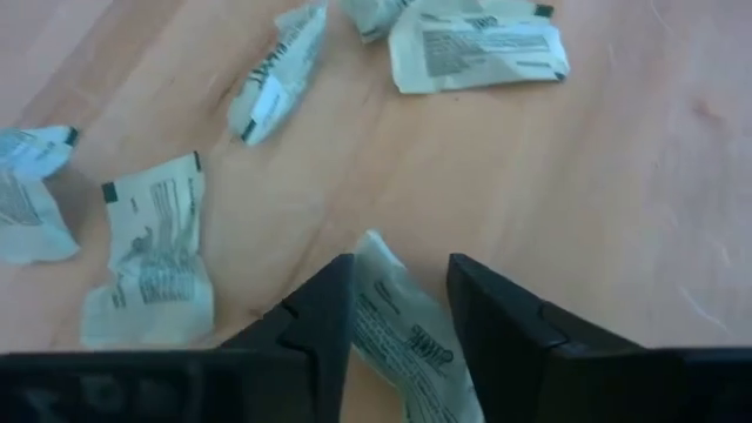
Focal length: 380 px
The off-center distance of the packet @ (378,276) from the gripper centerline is 1 cm left.
